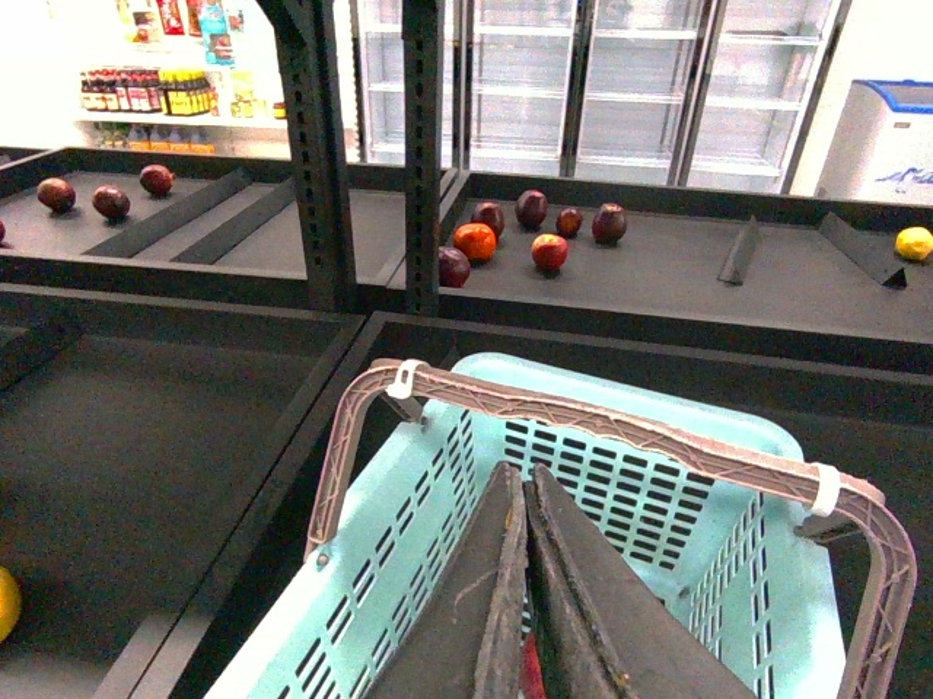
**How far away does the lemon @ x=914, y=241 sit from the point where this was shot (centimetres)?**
approximately 129.9 centimetres

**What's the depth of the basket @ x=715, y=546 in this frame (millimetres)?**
approximately 511 millimetres

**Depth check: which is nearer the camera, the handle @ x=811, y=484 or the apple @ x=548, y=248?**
the handle

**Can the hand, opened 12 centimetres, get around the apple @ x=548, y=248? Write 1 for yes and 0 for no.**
1

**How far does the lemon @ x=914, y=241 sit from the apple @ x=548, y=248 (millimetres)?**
approximately 847 millimetres

